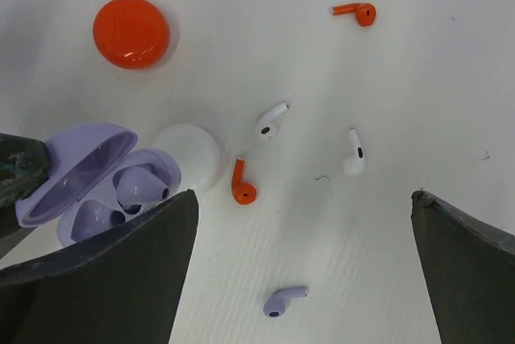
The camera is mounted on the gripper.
Input: Relative to the lavender earbud at pixel (275, 306), is the white earbud at pixel (354, 164) on the left or the right in the image?
Output: Right
Input: Relative to the gripper's fingertips, which is farther away, the red earbud at pixel (365, 12) or the rounded lavender charging case at pixel (94, 171)?
Output: The red earbud
Input: Is the lavender earbud at pixel (275, 306) farther from the camera or closer to it than the rounded lavender charging case at pixel (94, 171)?
Output: Farther
